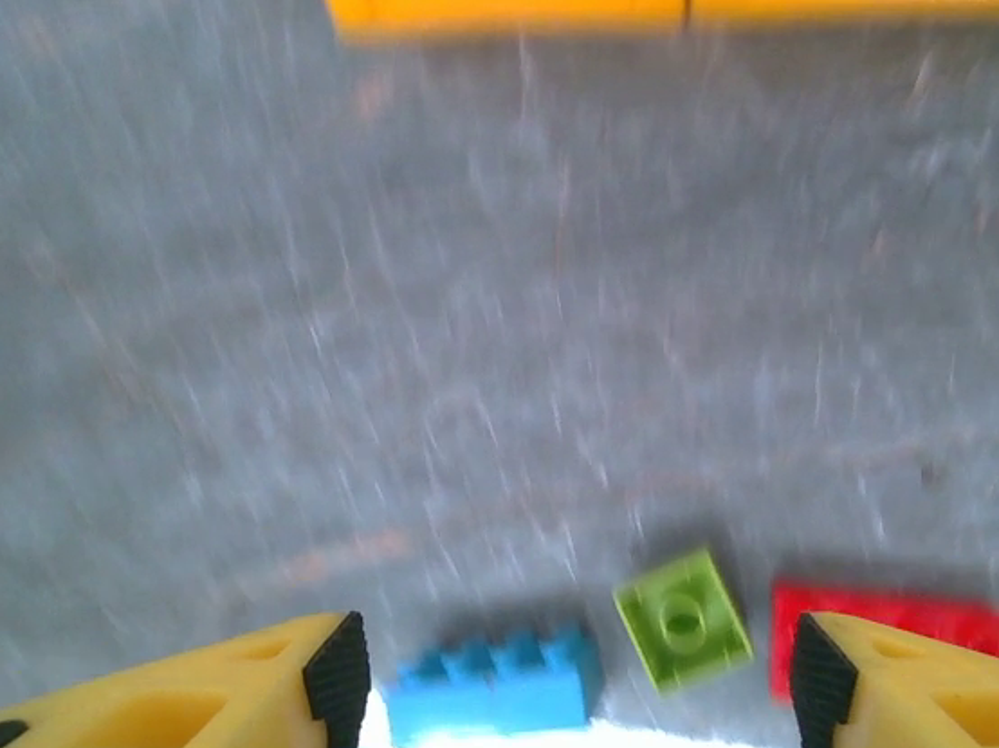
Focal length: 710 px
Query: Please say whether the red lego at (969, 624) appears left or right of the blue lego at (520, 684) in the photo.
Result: Right.
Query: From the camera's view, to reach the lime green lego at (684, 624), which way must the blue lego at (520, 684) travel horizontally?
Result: Right.
